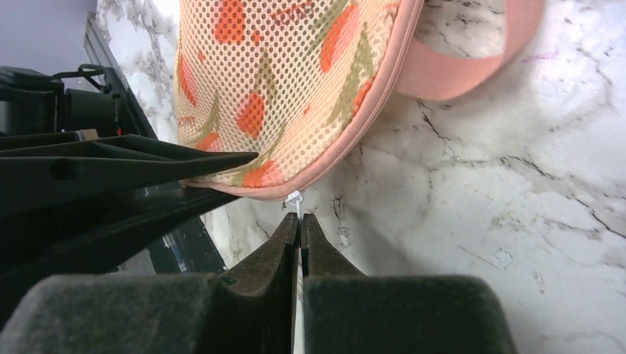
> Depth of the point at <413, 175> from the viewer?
15.0 cm
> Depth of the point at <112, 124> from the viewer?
43.4 cm
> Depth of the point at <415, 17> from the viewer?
11.2 cm
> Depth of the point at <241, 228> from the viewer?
25.1 cm
